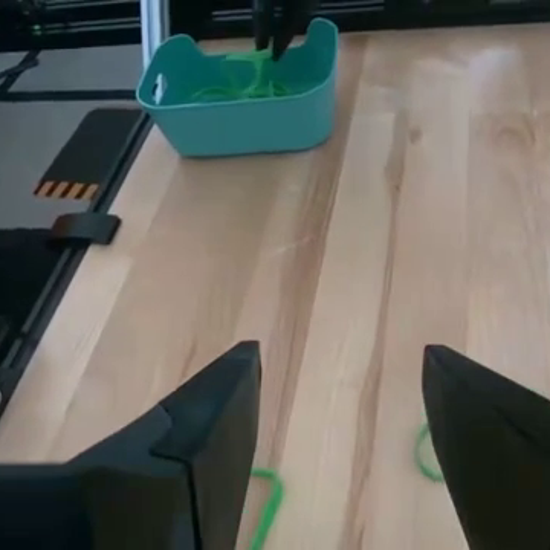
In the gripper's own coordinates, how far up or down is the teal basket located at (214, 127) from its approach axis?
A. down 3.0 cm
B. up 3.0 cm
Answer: B. up 3.0 cm
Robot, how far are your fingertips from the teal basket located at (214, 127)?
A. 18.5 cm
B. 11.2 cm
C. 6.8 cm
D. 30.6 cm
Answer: D. 30.6 cm
